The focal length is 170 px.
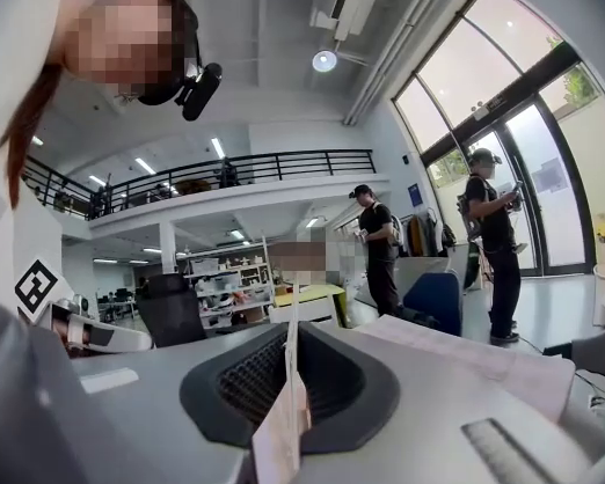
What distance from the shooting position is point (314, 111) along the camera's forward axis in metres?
4.311

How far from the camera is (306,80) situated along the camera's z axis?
12.712ft

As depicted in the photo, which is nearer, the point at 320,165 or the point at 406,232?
the point at 406,232

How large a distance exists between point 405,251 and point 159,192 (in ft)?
19.068

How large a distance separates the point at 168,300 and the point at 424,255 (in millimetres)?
3845

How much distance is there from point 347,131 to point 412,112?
1925mm

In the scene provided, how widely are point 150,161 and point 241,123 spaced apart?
13.344 ft

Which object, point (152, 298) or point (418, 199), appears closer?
point (152, 298)

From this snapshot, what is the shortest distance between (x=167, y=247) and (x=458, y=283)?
431.2cm

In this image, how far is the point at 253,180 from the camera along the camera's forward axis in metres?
3.909

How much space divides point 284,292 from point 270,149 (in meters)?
3.640

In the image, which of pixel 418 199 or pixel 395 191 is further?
pixel 395 191

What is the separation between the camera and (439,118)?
252.1cm

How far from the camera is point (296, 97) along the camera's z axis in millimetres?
4197

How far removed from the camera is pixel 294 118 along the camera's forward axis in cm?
417.9

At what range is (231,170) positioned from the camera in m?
3.811

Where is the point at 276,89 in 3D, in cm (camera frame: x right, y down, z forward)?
(-73.4, -443.5, 405.9)

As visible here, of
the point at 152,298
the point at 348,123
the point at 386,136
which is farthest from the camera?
the point at 348,123

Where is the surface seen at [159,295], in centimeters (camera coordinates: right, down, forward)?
(-108.0, 41.8, 107.2)

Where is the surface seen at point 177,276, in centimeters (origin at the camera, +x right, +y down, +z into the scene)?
(-104.5, 29.5, 127.1)

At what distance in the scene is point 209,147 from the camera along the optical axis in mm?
5081

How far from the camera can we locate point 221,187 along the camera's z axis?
3.838m

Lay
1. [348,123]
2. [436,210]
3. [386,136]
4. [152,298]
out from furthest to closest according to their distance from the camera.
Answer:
[348,123]
[386,136]
[436,210]
[152,298]
